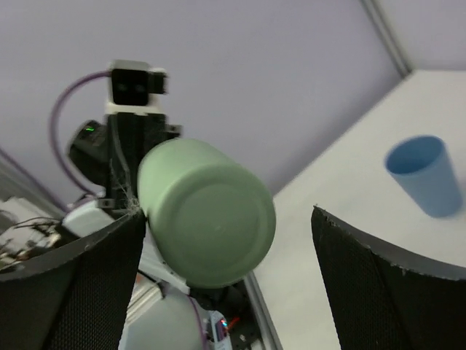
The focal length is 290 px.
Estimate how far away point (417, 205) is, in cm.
51.9
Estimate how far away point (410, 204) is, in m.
0.53
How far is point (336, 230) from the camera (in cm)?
11.5
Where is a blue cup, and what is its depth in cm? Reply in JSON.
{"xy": [418, 163], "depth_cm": 48.5}
